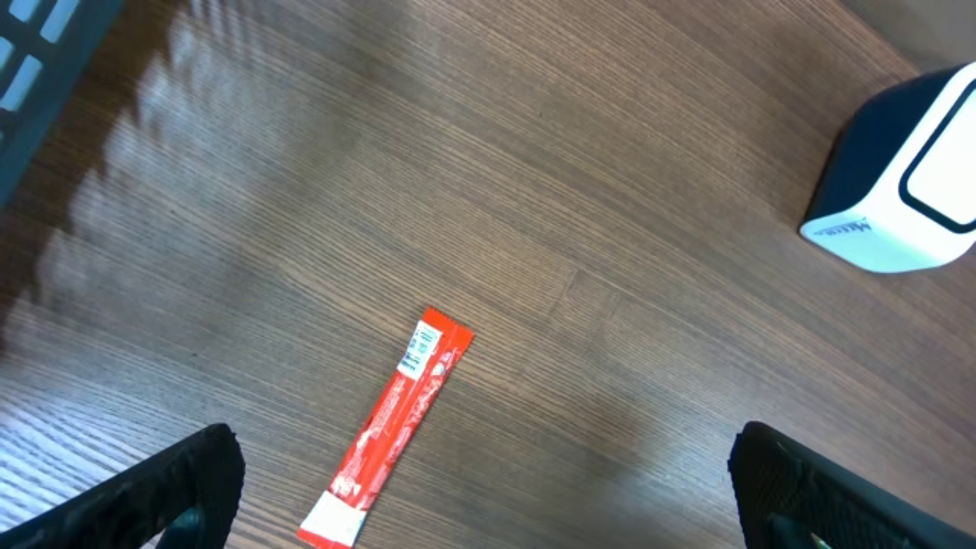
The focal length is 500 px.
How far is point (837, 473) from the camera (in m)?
0.072
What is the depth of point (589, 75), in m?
0.336
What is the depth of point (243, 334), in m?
0.290
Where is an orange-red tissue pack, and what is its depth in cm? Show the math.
Pixel: (443, 337)
Edges: (366, 423), (405, 445)
Size in the image = √((405 − 366)² + (445 − 423)²) = 45 px
Actual size ≈ 2.7 cm
Distance = focal length × actual size ÷ size in the image = 500 × 2.7 ÷ 45 = 30.0 cm
